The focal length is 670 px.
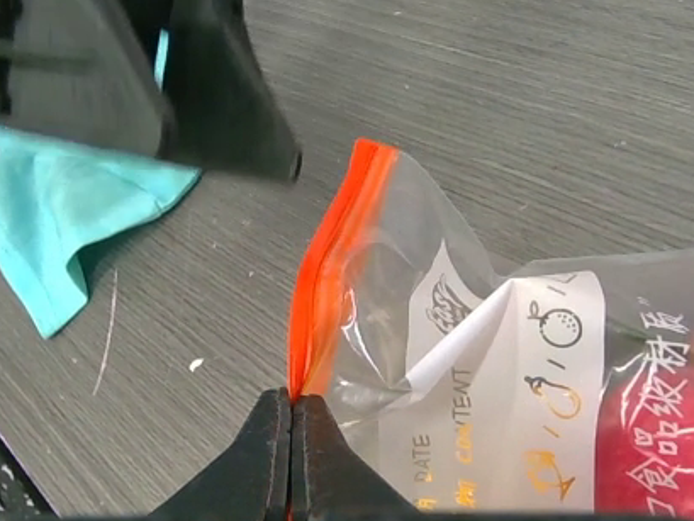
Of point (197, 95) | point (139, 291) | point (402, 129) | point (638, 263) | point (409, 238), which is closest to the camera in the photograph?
point (409, 238)

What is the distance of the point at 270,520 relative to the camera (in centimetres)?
7.5

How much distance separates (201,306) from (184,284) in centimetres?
2.1

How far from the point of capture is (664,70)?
314mm

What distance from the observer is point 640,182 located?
29.6cm

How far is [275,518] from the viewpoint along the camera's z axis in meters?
0.077

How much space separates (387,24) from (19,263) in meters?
0.280

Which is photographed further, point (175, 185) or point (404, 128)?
point (175, 185)

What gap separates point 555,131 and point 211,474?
274 millimetres

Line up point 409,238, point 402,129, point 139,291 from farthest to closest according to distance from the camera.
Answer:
1. point 139,291
2. point 402,129
3. point 409,238

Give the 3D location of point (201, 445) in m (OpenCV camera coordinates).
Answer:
(-0.074, 0.094, 0.329)

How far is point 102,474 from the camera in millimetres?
346

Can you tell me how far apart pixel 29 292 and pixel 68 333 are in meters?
0.047

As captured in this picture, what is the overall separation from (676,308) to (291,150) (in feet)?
0.522

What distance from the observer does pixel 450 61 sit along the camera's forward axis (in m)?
0.366

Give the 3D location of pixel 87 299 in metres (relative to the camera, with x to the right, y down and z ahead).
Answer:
(-0.162, 0.024, 0.406)

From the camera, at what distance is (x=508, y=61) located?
13.83 inches

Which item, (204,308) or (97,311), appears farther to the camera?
(97,311)

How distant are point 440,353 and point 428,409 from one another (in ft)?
0.044

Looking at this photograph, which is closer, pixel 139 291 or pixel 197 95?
pixel 197 95

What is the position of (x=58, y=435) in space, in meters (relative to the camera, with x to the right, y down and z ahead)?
(-0.169, 0.102, 0.371)

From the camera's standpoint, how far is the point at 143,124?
0.589ft

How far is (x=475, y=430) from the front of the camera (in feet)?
0.511
